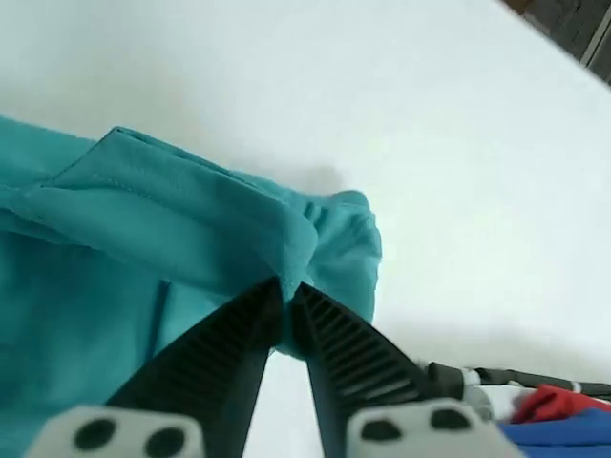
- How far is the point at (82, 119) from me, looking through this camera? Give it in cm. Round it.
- Approximately 23 centimetres.
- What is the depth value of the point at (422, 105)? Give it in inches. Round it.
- Approximately 11 inches.
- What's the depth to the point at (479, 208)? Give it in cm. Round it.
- Approximately 28 centimetres.
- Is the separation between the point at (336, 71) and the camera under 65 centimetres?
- Yes.
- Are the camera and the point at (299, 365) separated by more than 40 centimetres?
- No.
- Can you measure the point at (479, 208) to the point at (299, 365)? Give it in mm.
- Approximately 150 millimetres.
